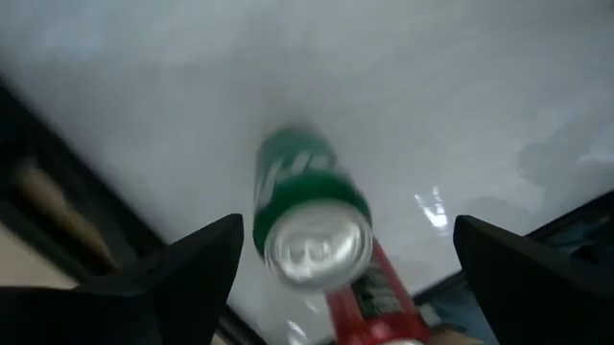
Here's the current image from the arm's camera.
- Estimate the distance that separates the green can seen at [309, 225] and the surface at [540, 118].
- 0.270 meters.
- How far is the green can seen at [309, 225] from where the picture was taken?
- 0.151 meters.
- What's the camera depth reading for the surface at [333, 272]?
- 0.159 meters.
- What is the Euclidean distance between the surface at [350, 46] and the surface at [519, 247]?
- 0.200 meters.
